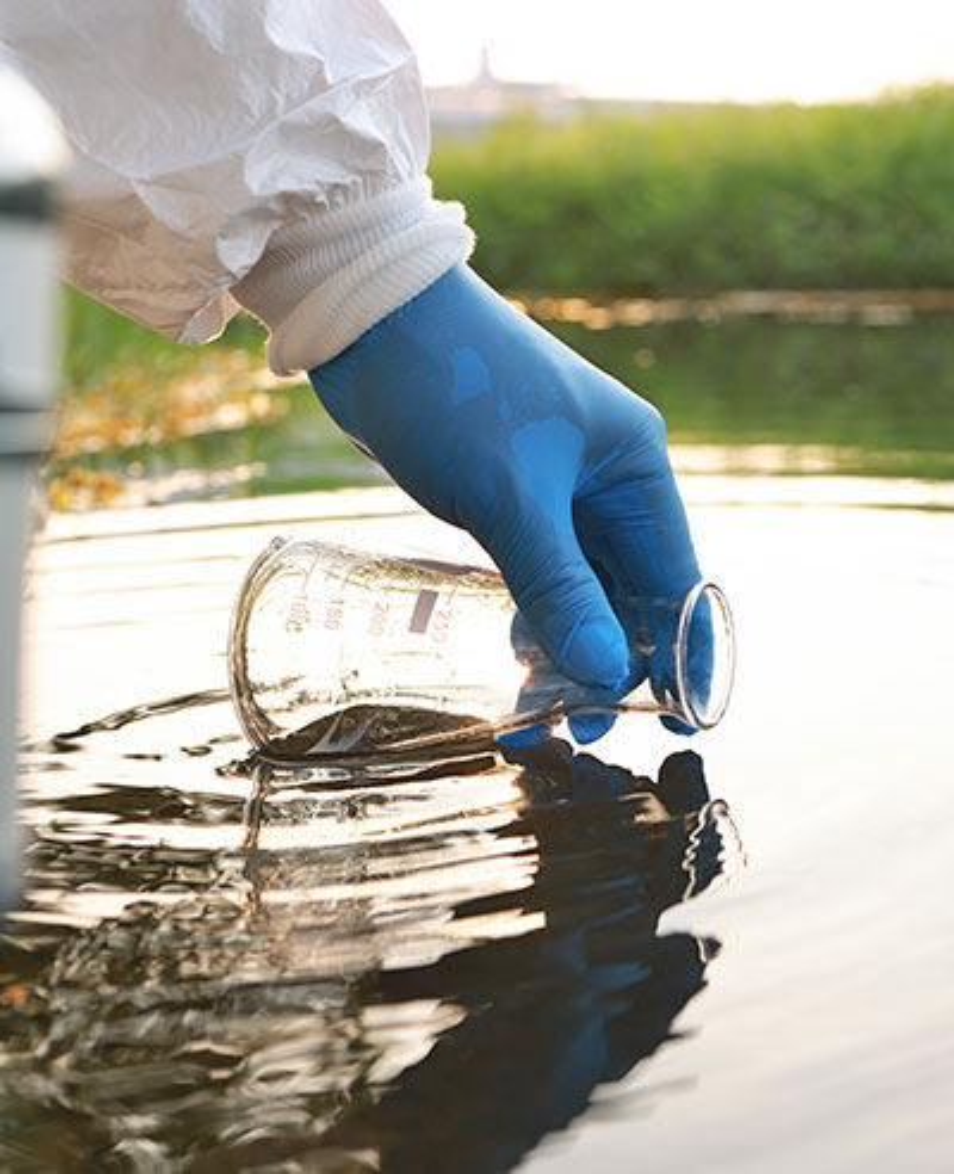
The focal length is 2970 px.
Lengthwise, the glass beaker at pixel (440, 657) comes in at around 14.8 centimetres.
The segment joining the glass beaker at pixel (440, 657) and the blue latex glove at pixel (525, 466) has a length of 6.9 centimetres.
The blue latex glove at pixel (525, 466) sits 84.1 centimetres from the camera.
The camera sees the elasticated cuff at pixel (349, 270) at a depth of 84.2 centimetres.
